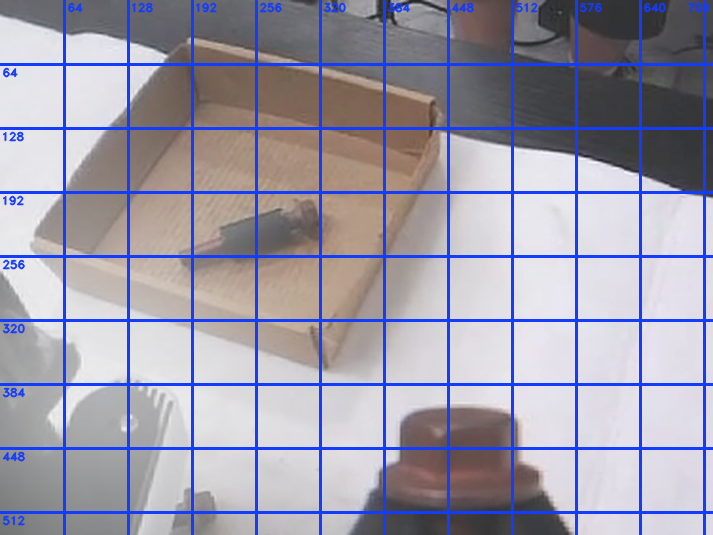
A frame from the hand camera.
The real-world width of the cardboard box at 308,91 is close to 16.5 centimeters.
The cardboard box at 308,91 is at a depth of 52.1 centimeters.
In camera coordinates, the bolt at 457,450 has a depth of 11.0 centimeters.
